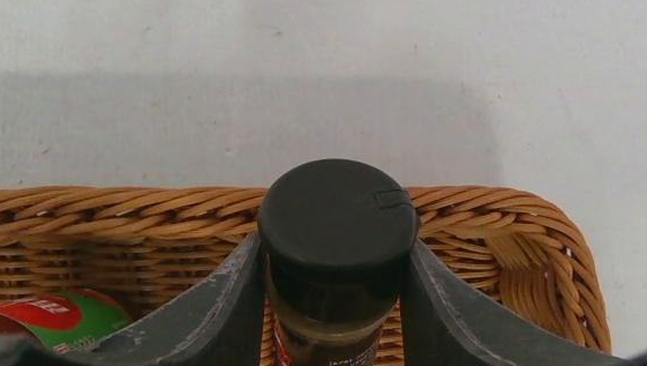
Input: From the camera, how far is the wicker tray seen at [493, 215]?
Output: 0.179 metres
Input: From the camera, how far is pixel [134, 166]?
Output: 0.235 metres
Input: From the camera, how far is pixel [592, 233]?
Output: 0.245 metres
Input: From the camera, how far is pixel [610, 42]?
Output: 0.259 metres
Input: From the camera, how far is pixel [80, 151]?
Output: 0.234 metres
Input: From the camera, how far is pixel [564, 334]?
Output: 0.181 metres
